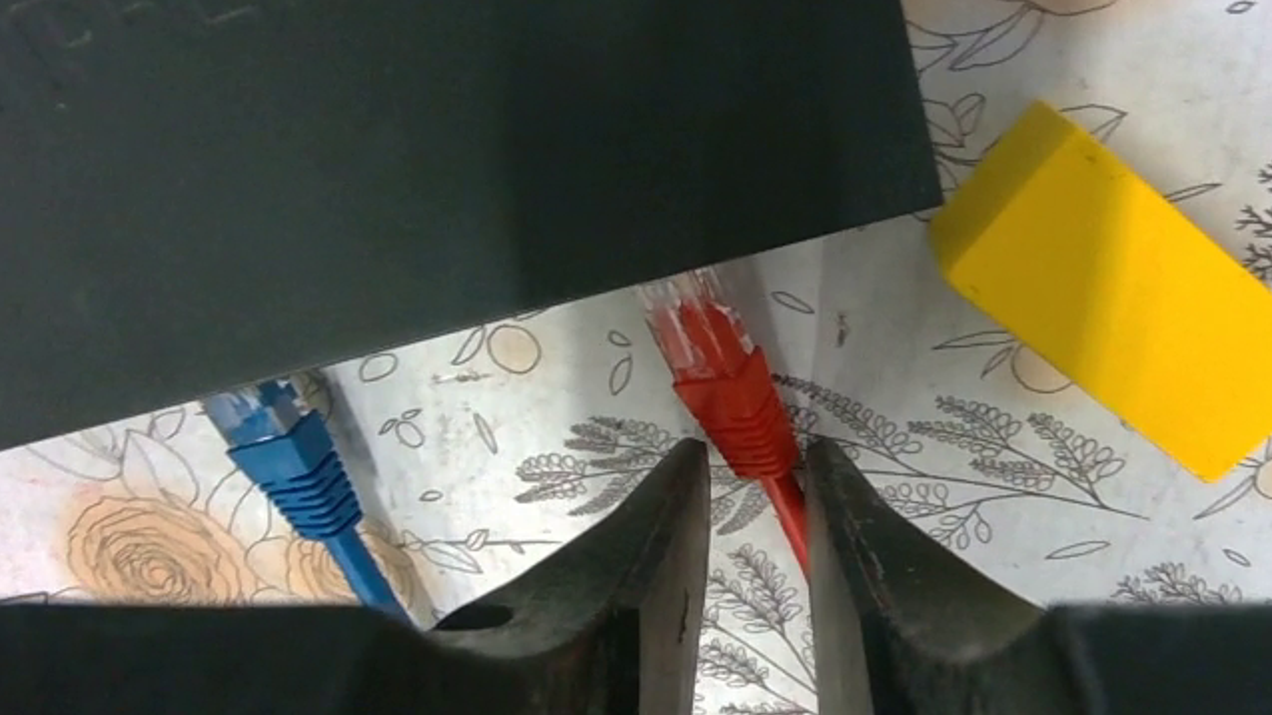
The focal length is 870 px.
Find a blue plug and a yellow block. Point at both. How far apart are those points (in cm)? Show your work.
Blue plug: pixel (282, 454), depth ≈ 14.1 cm
Yellow block: pixel (1065, 244), depth ≈ 10.7 cm
Difference across the image ≈ 12.0 cm
Depth difference = 14.1 − 10.7 = 3.4 cm
Distance = √(difference across the image² + depth difference²) = √(12.0² + 3.4²) = 12.5 cm
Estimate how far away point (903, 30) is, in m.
0.097
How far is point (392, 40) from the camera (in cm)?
10.1
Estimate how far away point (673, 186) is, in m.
0.107
